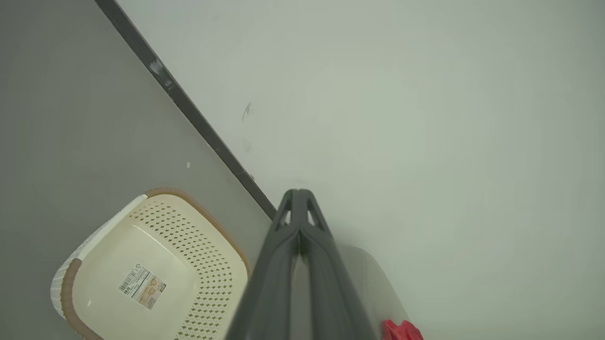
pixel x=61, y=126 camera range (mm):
390
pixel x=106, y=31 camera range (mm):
502
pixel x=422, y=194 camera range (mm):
644
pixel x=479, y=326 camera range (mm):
1030
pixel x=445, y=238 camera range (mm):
729
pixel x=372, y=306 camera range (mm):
539
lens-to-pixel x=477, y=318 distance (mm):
994
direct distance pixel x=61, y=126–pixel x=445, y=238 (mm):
994
